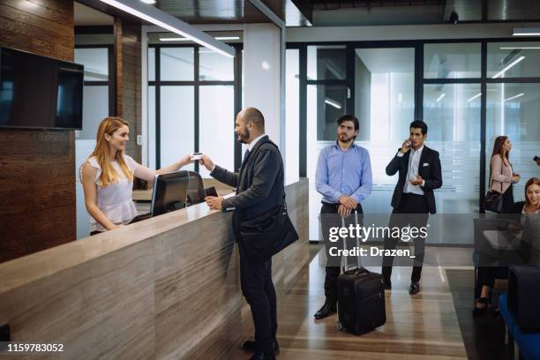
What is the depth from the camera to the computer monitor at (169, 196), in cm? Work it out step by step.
Edges: (187, 171), (152, 216)
Real size parallel to the image plane ≈ 33.6 cm
Apparent size = √((187 − 152)² + (216 − 171)²) = 57 px
Focal length ≈ 620 px
Distance = focal length × real size ÷ apparent size = 620 × 33.6 ÷ 57 = 365.5 cm
